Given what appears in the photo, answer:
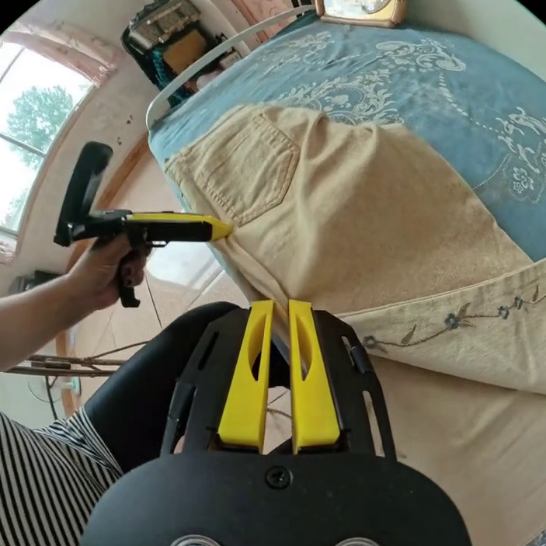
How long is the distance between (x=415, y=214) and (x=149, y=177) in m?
2.620

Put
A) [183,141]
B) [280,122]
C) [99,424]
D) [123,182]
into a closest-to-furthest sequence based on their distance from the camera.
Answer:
[99,424] < [280,122] < [183,141] < [123,182]

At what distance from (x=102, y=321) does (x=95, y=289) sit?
7.237 ft

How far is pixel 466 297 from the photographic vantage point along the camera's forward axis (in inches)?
7.11

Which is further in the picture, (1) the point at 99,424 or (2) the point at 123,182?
(2) the point at 123,182

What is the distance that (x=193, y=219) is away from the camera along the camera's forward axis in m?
0.261

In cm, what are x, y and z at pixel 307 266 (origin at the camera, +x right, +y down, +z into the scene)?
(4.2, -0.8, 26.9)

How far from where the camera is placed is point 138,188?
216.2 centimetres

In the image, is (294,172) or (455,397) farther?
(294,172)

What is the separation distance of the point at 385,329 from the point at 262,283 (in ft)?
0.517

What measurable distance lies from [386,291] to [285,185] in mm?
210

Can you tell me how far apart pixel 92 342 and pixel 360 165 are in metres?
2.728

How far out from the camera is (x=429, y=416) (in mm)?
156

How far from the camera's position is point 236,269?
302 millimetres

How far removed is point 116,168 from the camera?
2.516 m

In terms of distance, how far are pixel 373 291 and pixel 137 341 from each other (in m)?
1.678

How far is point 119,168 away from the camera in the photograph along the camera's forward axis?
8.195ft

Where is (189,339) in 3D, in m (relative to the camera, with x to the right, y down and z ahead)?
(-0.129, 0.096, 0.306)

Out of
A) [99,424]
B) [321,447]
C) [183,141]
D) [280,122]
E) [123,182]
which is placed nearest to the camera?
[321,447]

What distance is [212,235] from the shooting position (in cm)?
29.3

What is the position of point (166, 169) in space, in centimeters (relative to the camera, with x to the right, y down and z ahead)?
(-24.3, -24.6, 45.1)

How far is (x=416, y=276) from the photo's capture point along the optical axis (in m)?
0.212

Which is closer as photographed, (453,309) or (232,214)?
(453,309)
